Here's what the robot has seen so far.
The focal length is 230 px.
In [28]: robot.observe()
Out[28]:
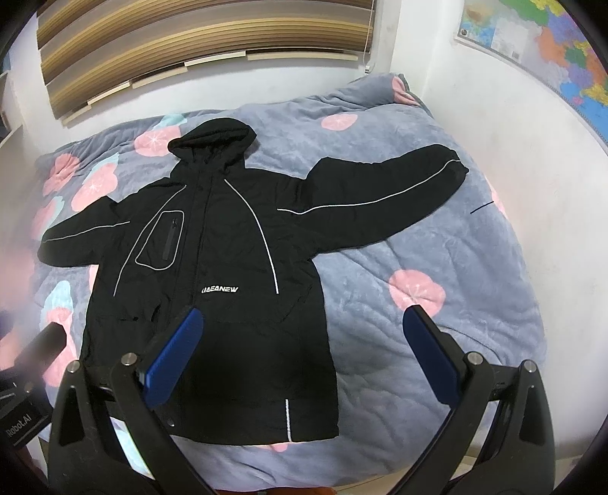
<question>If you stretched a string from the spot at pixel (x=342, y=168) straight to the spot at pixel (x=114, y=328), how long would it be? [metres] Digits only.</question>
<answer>0.634</answer>
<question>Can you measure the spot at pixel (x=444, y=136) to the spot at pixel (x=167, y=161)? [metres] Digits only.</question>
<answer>0.864</answer>
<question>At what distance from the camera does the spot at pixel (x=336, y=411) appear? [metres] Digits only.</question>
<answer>0.285</answer>
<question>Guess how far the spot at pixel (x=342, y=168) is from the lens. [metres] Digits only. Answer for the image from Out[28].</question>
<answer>0.511</answer>
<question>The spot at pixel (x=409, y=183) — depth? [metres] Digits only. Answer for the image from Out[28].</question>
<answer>0.451</answer>
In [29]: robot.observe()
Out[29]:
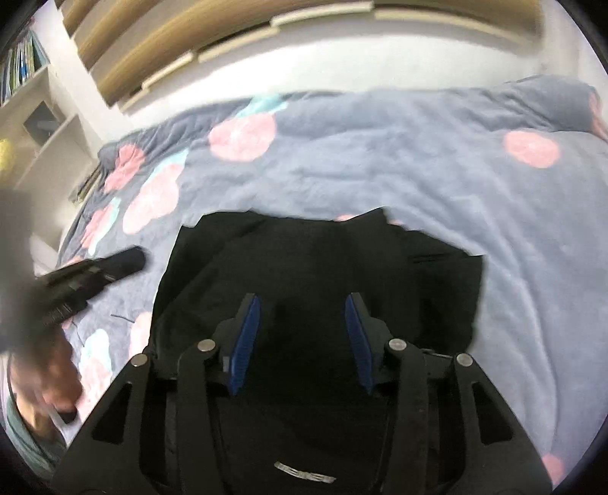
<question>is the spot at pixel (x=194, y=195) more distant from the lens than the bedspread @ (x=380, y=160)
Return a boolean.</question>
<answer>true</answer>
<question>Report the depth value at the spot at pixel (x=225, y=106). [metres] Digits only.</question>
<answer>0.595</answer>
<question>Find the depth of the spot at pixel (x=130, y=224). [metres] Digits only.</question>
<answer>0.512</answer>
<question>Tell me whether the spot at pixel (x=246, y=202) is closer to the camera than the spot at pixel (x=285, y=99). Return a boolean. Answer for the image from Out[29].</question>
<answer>true</answer>
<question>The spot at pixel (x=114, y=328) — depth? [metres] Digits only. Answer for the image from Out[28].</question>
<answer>0.365</answer>
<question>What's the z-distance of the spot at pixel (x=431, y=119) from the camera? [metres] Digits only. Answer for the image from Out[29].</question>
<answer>0.385</answer>
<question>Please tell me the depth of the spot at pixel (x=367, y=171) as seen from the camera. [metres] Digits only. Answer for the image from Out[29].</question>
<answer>0.393</answer>
